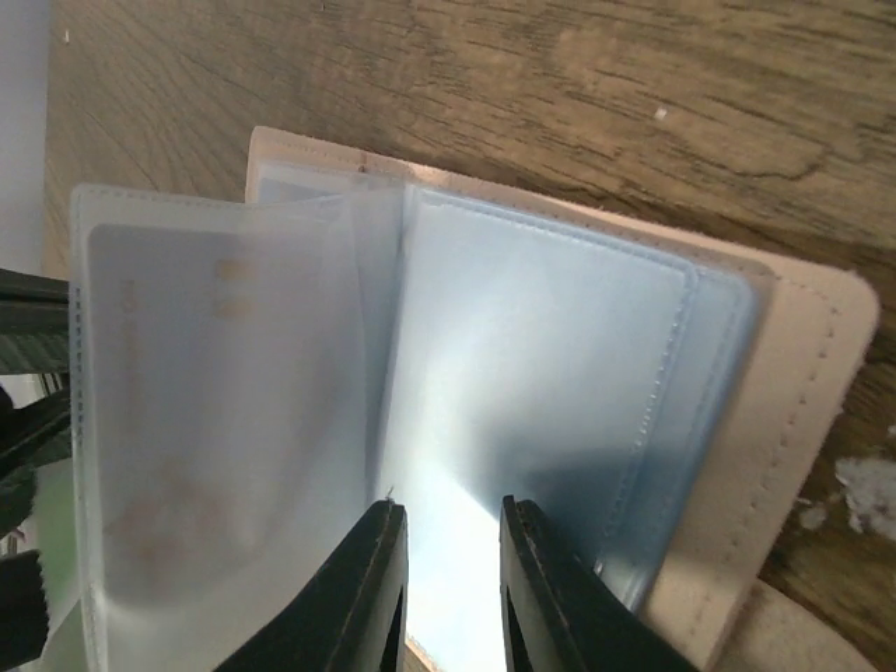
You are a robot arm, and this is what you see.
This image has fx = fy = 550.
gripper move toward the beige card holder seen at (819, 321) - Right by 0.046 m, then up by 0.044 m, then back by 0.009 m
TCP delta to the small white scuff seen at (870, 479) - Right by 0.050 m, then up by 0.028 m, then back by 0.019 m
